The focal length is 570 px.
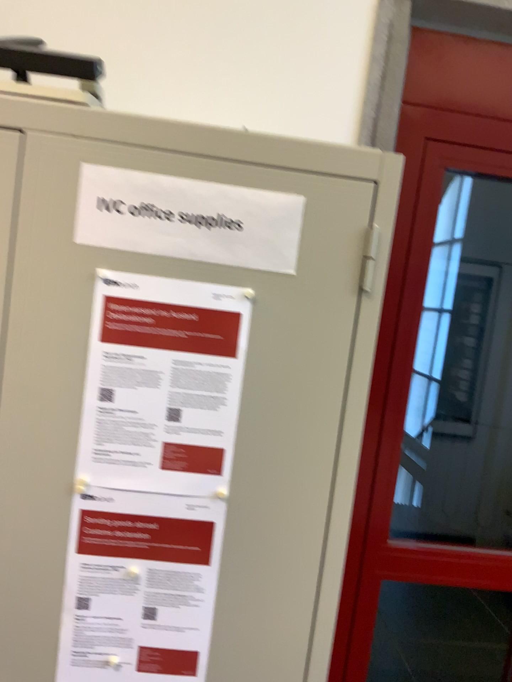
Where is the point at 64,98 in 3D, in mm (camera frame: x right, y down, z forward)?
(-268, -330, 799)

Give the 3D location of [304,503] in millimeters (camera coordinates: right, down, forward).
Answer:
(69, 241, 805)

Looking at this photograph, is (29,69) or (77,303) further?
(29,69)

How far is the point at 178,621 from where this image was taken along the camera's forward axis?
809 millimetres

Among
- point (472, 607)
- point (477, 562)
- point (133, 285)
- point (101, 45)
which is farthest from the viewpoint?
point (472, 607)

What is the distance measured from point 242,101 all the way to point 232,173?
23.6 inches

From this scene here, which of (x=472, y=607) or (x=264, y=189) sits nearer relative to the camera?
(x=264, y=189)

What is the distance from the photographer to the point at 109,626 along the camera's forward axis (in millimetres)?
805

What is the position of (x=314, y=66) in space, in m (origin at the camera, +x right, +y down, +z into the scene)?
(0.13, -0.60, 1.28)

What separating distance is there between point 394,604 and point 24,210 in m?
3.27

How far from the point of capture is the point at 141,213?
759 millimetres

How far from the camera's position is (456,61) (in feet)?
4.49

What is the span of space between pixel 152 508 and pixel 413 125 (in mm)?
1080

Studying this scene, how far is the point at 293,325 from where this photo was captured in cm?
79

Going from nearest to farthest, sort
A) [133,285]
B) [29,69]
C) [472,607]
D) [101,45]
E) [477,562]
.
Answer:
[133,285] → [29,69] → [101,45] → [477,562] → [472,607]

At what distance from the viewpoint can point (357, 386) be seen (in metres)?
0.80

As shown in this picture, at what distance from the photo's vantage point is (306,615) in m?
0.82

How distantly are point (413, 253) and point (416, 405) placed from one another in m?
3.14

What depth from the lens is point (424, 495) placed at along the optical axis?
4.68 meters

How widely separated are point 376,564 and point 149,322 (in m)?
1.04

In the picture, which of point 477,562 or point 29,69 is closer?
point 29,69

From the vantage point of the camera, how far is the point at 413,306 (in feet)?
4.71

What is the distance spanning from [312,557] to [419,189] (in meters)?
0.92
